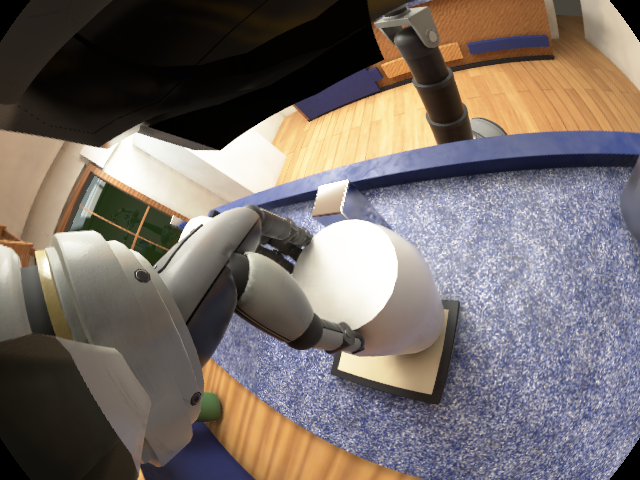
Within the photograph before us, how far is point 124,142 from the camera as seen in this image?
1793mm

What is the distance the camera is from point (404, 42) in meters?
0.415

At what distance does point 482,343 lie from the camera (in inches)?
9.82

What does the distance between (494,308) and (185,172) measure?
3013mm

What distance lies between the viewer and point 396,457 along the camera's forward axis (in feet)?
0.769

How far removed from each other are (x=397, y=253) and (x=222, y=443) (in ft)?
2.744

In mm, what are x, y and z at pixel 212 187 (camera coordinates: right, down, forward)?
(-1383, -675, 2640)

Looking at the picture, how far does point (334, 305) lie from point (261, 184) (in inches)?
106.34

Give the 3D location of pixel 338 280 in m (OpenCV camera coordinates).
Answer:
(0.012, 0.026, 0.145)

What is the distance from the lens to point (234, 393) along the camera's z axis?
0.544 meters

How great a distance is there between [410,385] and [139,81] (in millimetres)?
391

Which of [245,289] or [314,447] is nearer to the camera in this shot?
[245,289]

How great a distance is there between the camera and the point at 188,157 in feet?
6.712

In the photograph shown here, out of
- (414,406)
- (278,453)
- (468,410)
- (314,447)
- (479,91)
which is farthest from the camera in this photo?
(479,91)

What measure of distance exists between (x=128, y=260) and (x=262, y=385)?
0.567 m

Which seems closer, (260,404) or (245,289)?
(245,289)

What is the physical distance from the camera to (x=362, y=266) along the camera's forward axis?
5.51 inches

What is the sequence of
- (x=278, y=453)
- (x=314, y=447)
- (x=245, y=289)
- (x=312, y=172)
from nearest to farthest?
(x=245, y=289)
(x=314, y=447)
(x=278, y=453)
(x=312, y=172)

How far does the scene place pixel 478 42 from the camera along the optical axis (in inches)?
47.51

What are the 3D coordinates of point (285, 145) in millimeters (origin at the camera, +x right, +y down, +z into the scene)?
(-516, -1413, 3164)

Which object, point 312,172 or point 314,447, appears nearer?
point 314,447

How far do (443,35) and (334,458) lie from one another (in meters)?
2.914

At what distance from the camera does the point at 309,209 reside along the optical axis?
0.618 m
